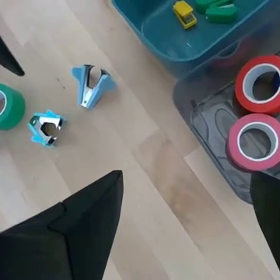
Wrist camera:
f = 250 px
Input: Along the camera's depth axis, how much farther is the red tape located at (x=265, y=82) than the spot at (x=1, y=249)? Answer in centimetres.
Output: 24.6 centimeters
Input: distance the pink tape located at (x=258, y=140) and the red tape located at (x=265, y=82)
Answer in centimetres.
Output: 7.0 centimeters
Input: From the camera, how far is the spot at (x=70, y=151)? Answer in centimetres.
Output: 34.7 centimeters
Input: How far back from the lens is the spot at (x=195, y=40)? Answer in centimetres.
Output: 32.7 centimeters
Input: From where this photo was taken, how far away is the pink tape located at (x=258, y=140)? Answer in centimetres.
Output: 28.5 centimeters
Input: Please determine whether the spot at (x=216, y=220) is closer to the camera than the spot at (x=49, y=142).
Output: yep
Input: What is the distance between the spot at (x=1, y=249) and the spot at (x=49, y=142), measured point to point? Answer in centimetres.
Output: 31.3 centimeters
